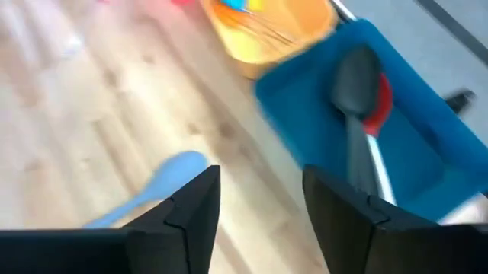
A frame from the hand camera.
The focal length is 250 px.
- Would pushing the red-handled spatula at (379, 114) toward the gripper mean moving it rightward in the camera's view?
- No.
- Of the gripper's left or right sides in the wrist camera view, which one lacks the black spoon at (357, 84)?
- Left.
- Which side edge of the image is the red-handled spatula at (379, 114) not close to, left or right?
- Left.
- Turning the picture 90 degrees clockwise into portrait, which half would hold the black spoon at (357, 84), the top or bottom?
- Bottom.
